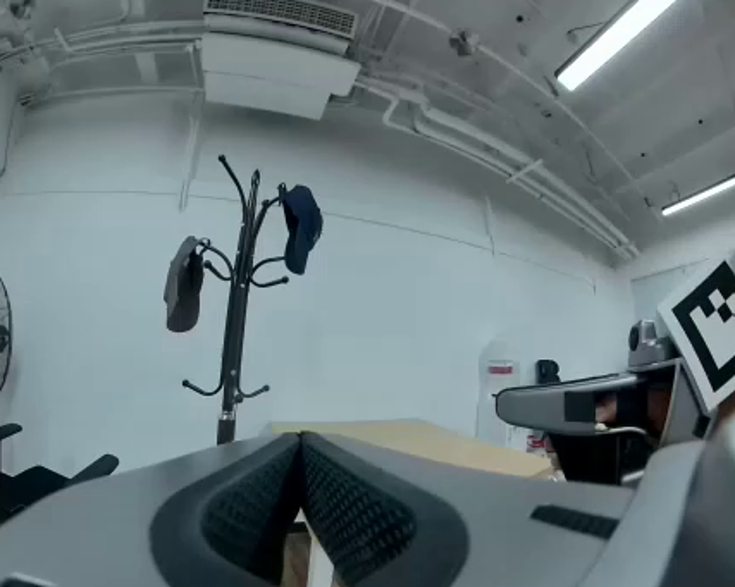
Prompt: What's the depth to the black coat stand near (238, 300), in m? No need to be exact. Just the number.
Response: 0.68

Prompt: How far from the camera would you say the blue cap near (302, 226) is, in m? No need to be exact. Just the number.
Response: 0.74

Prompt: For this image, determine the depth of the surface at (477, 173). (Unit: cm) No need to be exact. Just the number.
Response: 282

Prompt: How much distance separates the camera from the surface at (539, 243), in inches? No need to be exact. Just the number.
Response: 121

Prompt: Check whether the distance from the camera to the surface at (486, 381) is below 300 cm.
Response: yes

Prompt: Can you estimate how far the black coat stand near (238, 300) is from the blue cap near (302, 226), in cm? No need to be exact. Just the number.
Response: 29

